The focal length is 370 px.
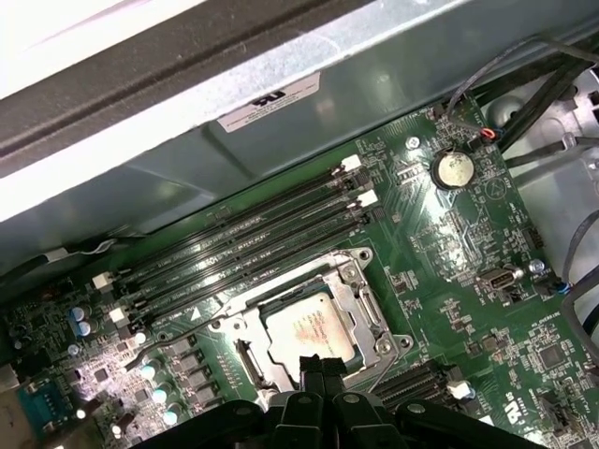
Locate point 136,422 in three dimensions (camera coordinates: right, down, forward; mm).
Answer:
(-96, 113, 215)

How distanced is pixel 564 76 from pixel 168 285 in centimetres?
26.0

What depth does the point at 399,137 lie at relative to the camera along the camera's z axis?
21.1cm

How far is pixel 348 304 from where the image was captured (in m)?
0.206

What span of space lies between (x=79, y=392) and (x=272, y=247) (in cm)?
14.3

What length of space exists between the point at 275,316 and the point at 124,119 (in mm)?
157

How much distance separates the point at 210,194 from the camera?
187 millimetres

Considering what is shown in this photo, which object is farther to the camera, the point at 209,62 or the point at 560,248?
the point at 560,248

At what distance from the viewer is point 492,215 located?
0.212 m

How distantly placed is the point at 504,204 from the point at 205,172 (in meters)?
0.169

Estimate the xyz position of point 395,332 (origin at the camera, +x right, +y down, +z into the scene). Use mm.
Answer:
(55, 60, 213)

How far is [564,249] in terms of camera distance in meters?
0.226

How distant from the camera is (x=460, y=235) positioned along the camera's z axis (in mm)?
212

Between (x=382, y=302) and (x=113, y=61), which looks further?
(x=382, y=302)

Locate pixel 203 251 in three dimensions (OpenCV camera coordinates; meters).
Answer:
(-0.055, 0.012, 0.211)

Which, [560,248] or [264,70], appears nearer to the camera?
[264,70]

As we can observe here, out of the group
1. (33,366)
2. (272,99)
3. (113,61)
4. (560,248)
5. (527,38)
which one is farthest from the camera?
(560,248)

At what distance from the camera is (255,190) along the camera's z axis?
211mm

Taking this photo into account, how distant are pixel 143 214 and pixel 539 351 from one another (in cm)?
23.3

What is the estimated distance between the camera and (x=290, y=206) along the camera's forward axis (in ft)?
0.689

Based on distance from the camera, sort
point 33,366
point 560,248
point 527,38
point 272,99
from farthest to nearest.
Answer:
point 560,248 > point 33,366 > point 527,38 > point 272,99

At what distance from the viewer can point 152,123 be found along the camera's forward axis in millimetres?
64

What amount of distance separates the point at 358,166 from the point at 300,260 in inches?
2.43
